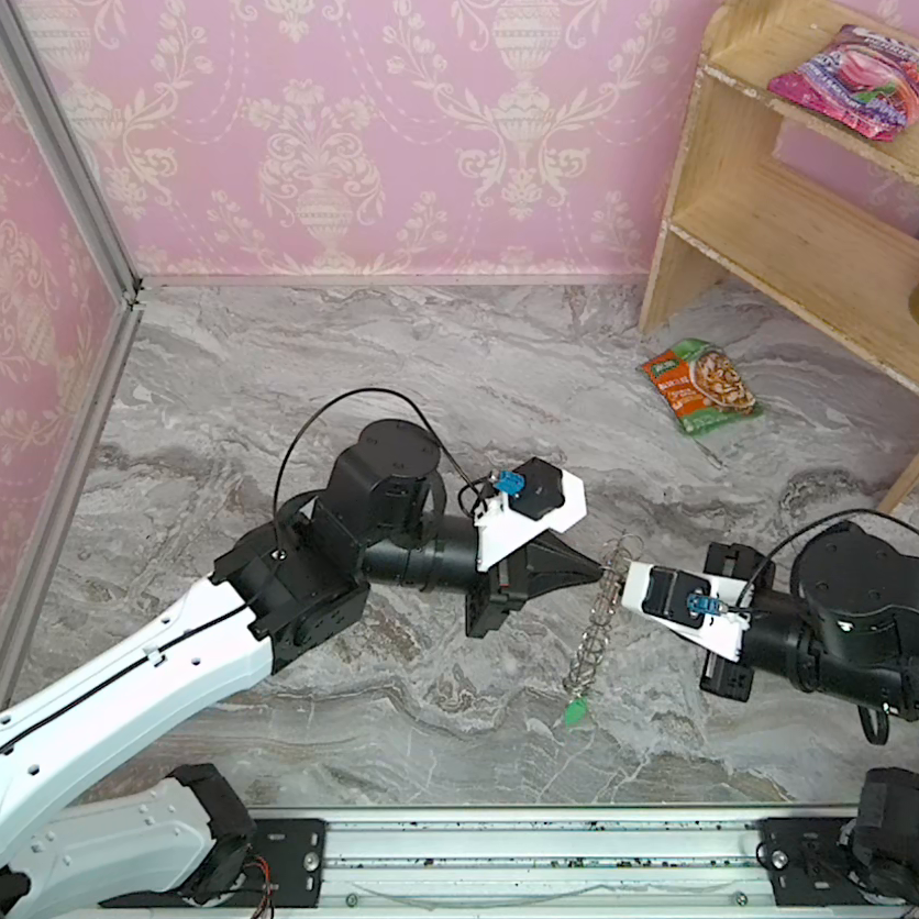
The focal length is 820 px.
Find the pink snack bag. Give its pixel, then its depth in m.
(872, 82), 0.767 m
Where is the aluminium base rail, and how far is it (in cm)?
(775, 883), 73.2 cm
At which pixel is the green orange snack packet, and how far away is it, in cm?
(704, 389), 109.1 cm
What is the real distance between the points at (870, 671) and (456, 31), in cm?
79.7
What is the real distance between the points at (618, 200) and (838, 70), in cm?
41.1
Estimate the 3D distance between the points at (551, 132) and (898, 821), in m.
0.83
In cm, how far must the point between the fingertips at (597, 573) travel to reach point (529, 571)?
7.7
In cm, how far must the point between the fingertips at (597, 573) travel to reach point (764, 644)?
14.2
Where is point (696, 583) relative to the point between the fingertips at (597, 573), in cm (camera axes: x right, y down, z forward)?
4.1, -3.0, -13.6
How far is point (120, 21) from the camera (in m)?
0.96
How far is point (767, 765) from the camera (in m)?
0.80
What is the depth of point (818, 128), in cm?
77.8
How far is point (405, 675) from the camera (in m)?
0.86
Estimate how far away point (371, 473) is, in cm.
52.2
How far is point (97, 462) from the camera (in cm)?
104.1
